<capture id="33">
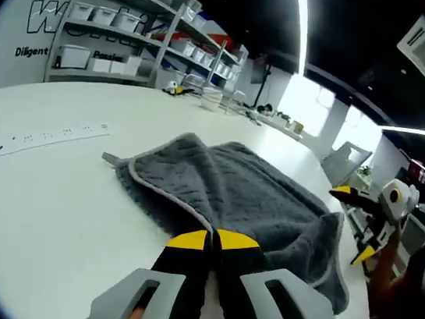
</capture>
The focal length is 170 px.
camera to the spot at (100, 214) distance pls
around 0.13 meters
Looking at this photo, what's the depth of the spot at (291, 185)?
around 0.36 meters
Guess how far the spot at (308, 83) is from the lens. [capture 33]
around 4.91 meters
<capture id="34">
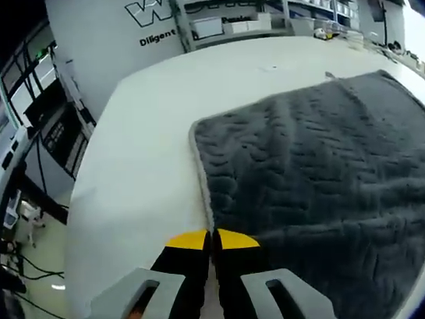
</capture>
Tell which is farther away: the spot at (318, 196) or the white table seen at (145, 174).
the white table seen at (145, 174)
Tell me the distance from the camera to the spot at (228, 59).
around 0.48 meters
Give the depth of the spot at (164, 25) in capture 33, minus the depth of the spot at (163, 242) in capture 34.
2.06 meters
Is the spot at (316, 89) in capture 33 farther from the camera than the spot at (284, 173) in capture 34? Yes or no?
yes
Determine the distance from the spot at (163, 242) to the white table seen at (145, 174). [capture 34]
around 0.09 meters
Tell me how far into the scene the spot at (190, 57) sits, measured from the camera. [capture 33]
around 2.60 meters
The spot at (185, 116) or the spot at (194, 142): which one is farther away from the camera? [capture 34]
the spot at (185, 116)
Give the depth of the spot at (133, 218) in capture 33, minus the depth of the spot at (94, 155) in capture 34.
-0.11 meters
